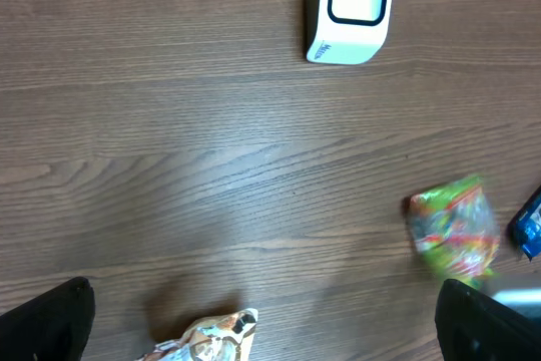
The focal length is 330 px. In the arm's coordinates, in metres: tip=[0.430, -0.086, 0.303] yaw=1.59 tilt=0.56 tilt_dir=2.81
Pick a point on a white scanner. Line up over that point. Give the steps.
White scanner: at (349, 31)
Spot straight below the gripper: (206, 224)
Offset right in the image ≈ 0.156 m
Offset up in the image ≈ 0.226 m
Image right, in the arm's axes = (cos(yaw), sin(yaw)) = (cos(1.59), sin(1.59)) = (-0.019, 1.000)
Image up, in the arm's axes = (-sin(yaw), cos(yaw)) = (-1.000, -0.019)
Move = offset right × image right + offset up × image up = 0.156 × (-0.019, 1.000) + 0.226 × (-1.000, -0.019) = (-0.229, 0.152) m
Goal = tip + move = (0.430, -0.086) + (-0.229, 0.152) = (0.201, 0.066) m
Distance to move = √((-0.229)² + 0.152²) = 0.275 m
Lined up before the move (within 0.02 m)? 0.275 ≥ 0.02, so no
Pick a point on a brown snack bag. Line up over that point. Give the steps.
Brown snack bag: at (201, 342)
Spot straight below the gripper: (206, 224)
Offset right in the image ≈ -0.005 m
Offset up in the image ≈ -0.117 m
Image right, in the arm's axes = (cos(yaw), sin(yaw)) = (cos(1.59), sin(1.59)) = (-0.019, 1.000)
Image up, in the arm's axes = (-sin(yaw), cos(yaw)) = (-1.000, -0.019)
Move = offset right × image right + offset up × image up = -0.005 × (-0.019, 1.000) + (-0.117) × (-1.000, -0.019) = (0.117, -0.003) m
Goal = tip + move = (0.430, -0.086) + (0.117, -0.003) = (0.547, -0.089) m
Distance to move = √(0.117² + (-0.003)²) = 0.117 m
Lined up before the move (within 0.02 m)? 0.117 ≥ 0.02, so no
